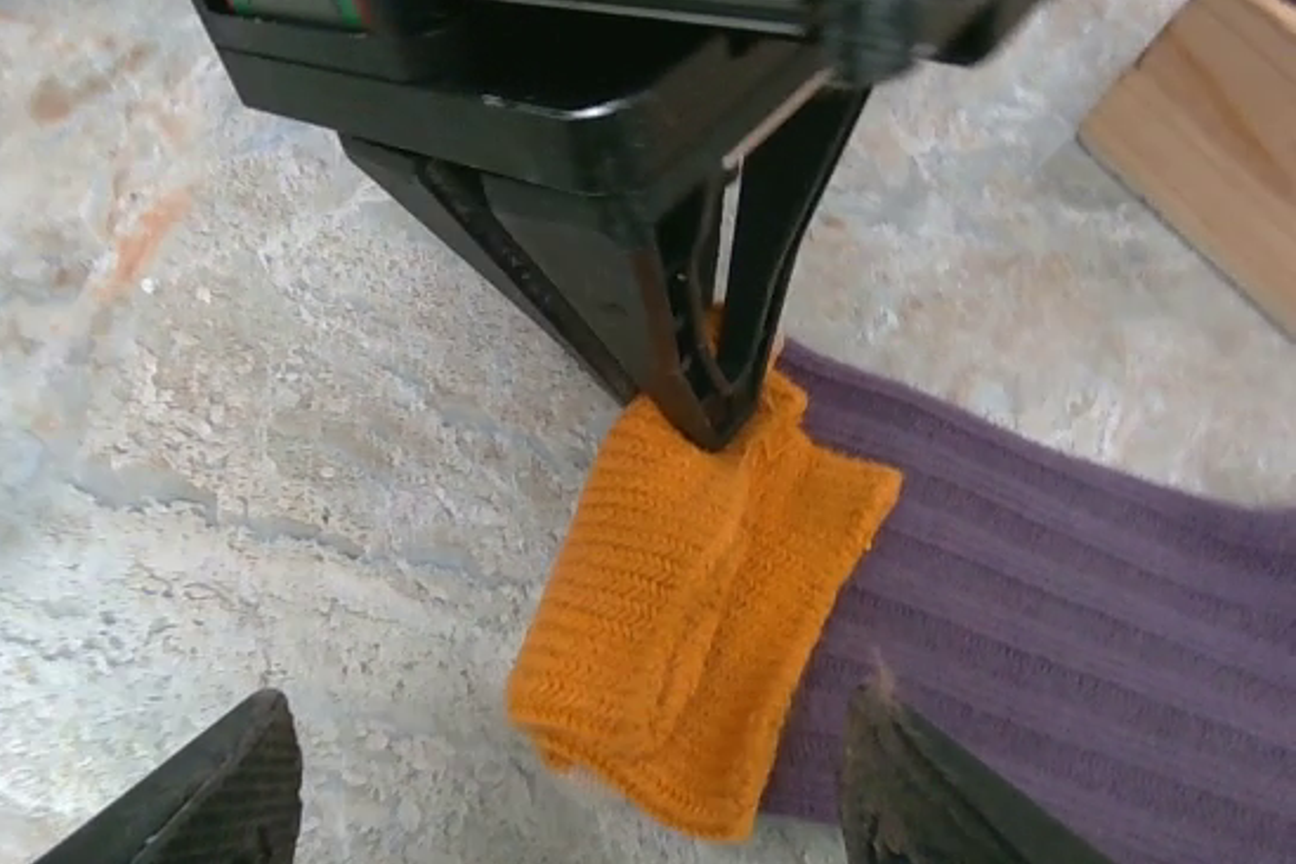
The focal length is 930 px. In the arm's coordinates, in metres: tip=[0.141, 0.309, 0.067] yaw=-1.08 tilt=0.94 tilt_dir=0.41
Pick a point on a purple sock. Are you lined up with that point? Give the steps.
Purple sock: pixel (1089, 619)
Going straight down, the gripper lands at: (526, 792)
Gap right in the picture: about 0.106 m
Gap up in the picture: about 0.031 m
Picture right, in the arm's axes = (cos(yaw), sin(yaw)) = (cos(-1.08), sin(-1.08)) = (0.471, -0.882)
Picture up, in the arm's axes = (-sin(yaw), cos(yaw)) = (0.882, 0.471)
Move = gap right * picture right + gap up * picture up = 0.106 * (0.471, -0.882) + 0.031 * (0.882, 0.471) = (0.077, -0.079) m
Target = tip + move = (0.141, 0.309) + (0.077, -0.079) = (0.218, 0.230) m
Length of the move = sqrt(0.077^2 + (-0.079)^2) = 0.110 m
Lined up (within 0.02 m)? 0.110 >= 0.02, so no
